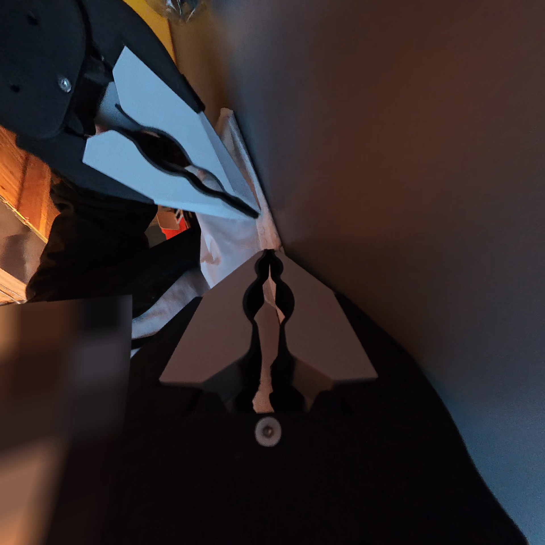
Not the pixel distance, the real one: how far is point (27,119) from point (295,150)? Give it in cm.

13.6 cm.

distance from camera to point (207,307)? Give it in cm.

9.0 cm.

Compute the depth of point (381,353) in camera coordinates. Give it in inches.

2.8 in.

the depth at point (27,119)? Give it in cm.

11.5 cm.

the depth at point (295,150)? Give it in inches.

4.0 in.

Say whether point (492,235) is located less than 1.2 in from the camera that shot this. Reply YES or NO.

NO.

